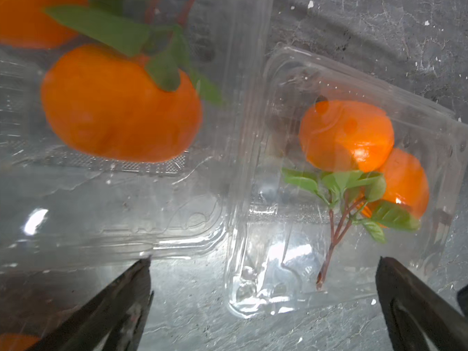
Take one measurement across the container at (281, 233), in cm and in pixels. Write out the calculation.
Actual size ≈ 21.9 cm
Edge pixels: (314, 306), (371, 76)
Apparent size = sqrt((371 - 314)^2 + (306 - 76)^2) = 237 px
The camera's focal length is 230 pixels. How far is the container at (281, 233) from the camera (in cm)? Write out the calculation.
Depth = focal length * actual size / apparent size = 230 * 21.9 / 237 = 21.3 cm
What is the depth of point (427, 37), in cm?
23.5
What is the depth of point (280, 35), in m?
0.175
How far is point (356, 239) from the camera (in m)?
0.243
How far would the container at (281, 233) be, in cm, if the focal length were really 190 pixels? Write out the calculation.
Depth = focal length * actual size / apparent size = 190 * 21.9 / 237 = 17.6 cm
